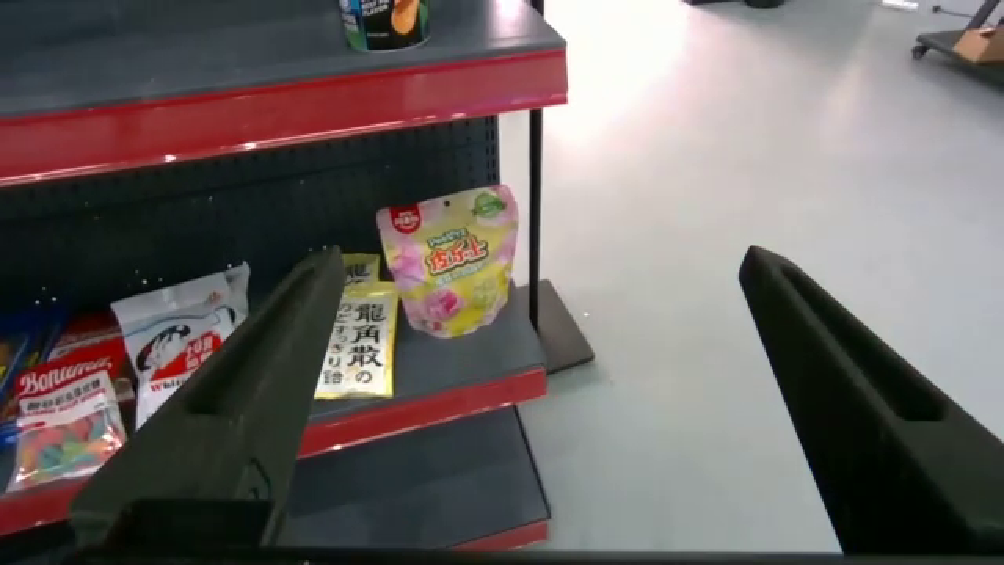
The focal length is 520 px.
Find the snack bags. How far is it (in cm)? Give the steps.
Position in the image: (451, 258)
Endpoints: (393, 278), (514, 252)
Size in the image = √((514 - 393)² + (278 - 252)²) = 124 px
Actual size ≈ 16.2 cm
Depth = focal length · actual size / size in the image = 520 · 16.2 / 124 = 67.9 cm
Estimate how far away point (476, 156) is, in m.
0.80
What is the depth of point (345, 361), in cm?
67.2
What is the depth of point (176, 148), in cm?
34.5
